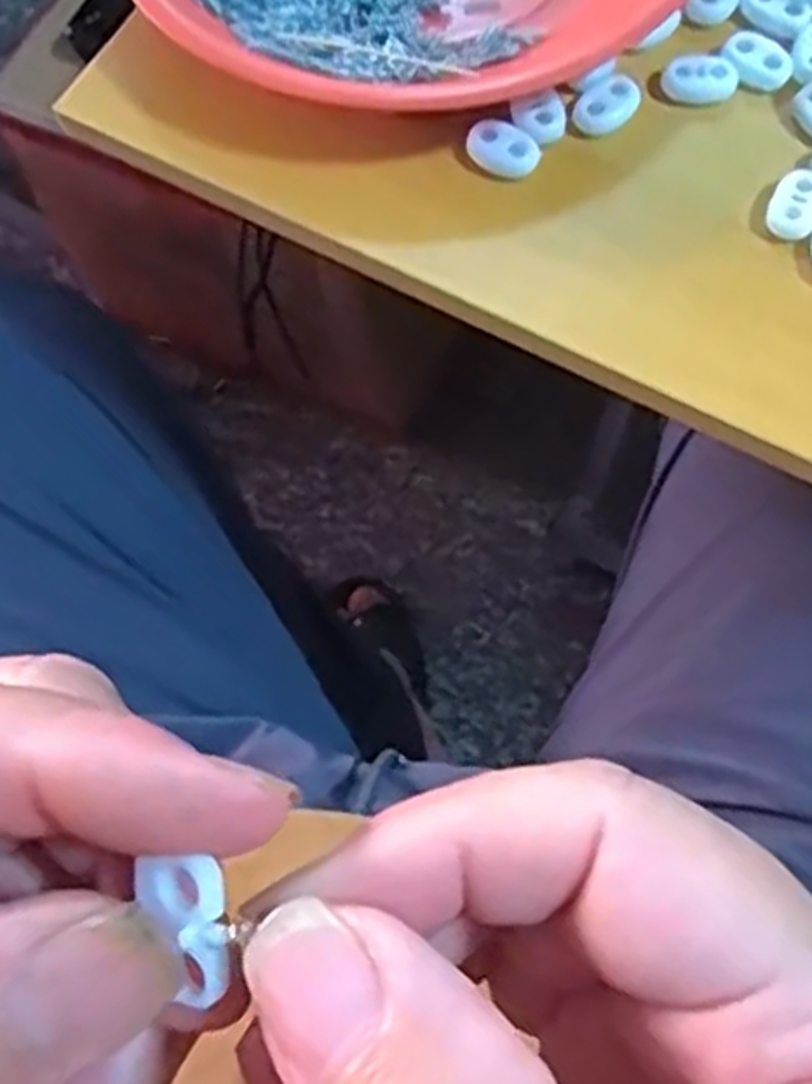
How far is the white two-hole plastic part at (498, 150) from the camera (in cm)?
30.8
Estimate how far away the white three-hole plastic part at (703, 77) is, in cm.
31.5
